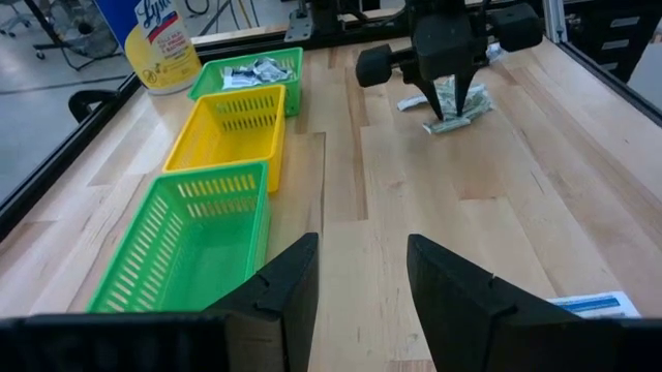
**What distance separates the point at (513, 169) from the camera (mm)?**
About 342 mm.

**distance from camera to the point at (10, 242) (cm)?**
Estimated at 36.4 cm.

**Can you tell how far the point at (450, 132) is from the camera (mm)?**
It's 400 mm away.

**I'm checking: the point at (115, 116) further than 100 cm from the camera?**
No

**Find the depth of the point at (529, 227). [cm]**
Roughly 29.0 cm.

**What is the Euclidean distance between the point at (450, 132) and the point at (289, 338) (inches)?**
approx 14.8 in

